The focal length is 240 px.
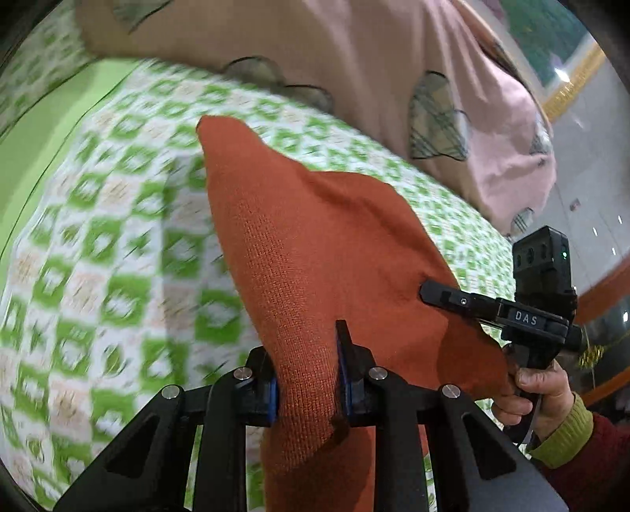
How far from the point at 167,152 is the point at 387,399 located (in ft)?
0.933

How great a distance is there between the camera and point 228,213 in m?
0.120

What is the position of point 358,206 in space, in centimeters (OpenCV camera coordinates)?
(4.6, -5.2, 22.7)

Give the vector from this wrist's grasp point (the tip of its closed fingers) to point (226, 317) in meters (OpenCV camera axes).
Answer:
(-0.068, 0.011, 0.052)

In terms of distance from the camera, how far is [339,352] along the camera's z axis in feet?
0.310

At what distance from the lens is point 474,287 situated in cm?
38.4

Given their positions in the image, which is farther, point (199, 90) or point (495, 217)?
point (495, 217)

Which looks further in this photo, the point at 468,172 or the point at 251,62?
the point at 468,172

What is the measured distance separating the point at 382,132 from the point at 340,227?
0.292 metres

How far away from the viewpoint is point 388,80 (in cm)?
29.6

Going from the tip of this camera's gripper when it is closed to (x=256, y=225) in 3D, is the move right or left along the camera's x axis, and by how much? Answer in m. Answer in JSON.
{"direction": "left", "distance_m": 0.025}

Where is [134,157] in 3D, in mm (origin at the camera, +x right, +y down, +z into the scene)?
(-188, -110, 189)

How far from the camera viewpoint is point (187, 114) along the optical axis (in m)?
0.241

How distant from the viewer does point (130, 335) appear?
13.8 centimetres

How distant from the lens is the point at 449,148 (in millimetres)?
405

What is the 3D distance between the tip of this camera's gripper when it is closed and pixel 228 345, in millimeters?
83

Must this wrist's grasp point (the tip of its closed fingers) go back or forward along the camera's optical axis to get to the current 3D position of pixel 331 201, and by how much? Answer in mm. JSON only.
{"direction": "forward", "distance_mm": 87}

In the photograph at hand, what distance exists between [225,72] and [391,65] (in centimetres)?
26.9

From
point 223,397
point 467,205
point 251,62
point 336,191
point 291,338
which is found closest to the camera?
point 223,397

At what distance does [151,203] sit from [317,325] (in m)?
0.194

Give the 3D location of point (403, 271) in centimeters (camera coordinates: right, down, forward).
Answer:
(9.0, 1.0, 22.1)

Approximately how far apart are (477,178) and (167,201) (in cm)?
61.6

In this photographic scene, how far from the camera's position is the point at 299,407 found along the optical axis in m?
0.076

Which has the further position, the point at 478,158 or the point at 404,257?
the point at 478,158

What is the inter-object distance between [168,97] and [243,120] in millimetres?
122

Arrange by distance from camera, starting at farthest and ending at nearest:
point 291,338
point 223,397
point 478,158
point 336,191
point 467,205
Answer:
point 467,205, point 478,158, point 336,191, point 291,338, point 223,397

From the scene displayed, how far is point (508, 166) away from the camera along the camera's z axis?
0.447m
